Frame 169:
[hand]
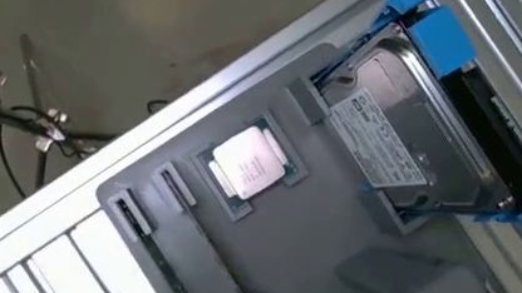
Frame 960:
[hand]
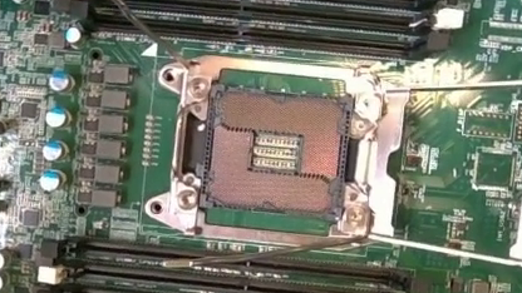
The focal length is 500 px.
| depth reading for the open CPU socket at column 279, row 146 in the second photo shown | 0.208 meters |
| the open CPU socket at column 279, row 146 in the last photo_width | 0.086 meters |
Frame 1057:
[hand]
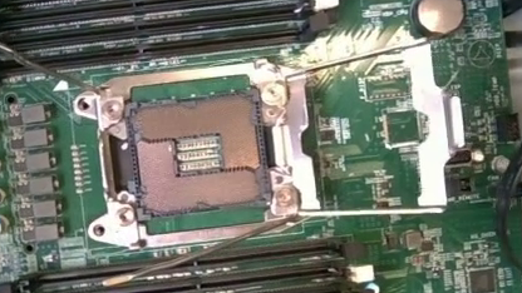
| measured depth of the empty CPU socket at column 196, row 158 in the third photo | 0.218 meters |
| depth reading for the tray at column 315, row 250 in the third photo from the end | 0.358 meters |
